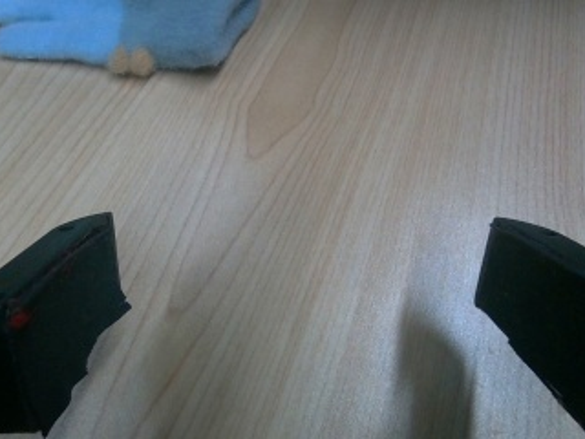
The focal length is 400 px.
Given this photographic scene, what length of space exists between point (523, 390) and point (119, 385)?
4.02 inches

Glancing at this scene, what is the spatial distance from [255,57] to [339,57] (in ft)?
0.115

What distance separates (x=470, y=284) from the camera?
0.117m

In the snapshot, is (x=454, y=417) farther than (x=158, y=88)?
No

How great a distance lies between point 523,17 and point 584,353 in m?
0.171

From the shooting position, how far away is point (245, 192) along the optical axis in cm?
13.0

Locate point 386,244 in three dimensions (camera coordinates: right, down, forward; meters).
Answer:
(0.028, 0.007, 0.123)

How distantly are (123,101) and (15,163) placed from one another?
45 mm

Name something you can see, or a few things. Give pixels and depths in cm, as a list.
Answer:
- blue glove (121, 32): 15.3 cm

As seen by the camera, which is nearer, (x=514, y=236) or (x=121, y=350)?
(x=514, y=236)

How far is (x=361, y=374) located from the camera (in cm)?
10.3

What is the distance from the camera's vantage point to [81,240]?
74 millimetres

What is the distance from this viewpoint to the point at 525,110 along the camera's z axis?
0.155m

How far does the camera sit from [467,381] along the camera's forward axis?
10.4 centimetres

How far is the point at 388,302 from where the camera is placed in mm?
113

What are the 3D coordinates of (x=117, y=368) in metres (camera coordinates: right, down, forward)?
(-0.046, 0.039, 0.100)

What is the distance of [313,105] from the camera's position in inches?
6.00

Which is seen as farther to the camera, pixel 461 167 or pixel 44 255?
pixel 461 167
